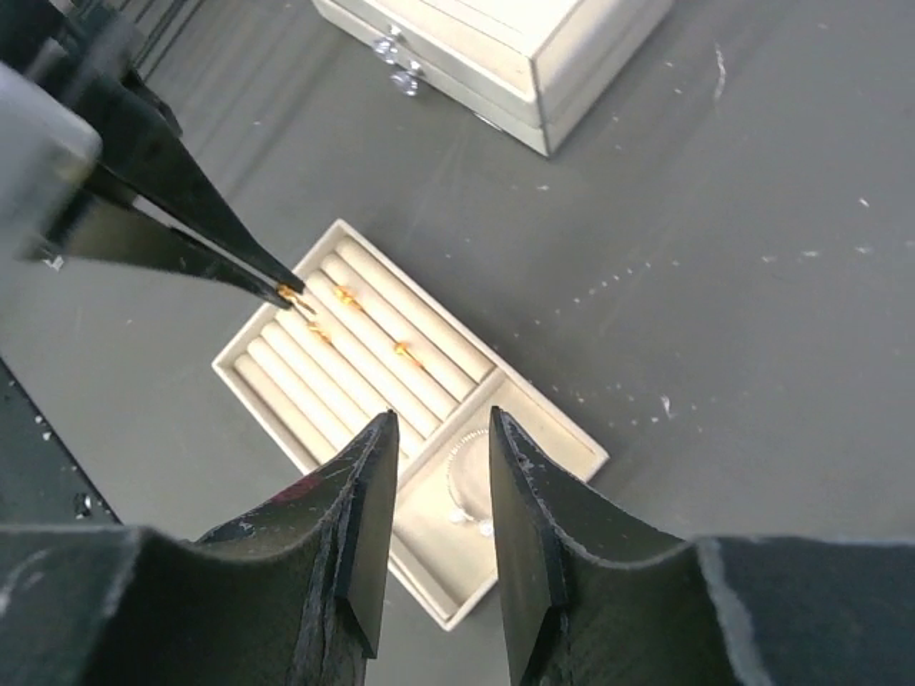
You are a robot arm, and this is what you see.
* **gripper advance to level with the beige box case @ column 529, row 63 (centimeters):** 21.8
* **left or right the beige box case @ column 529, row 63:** right
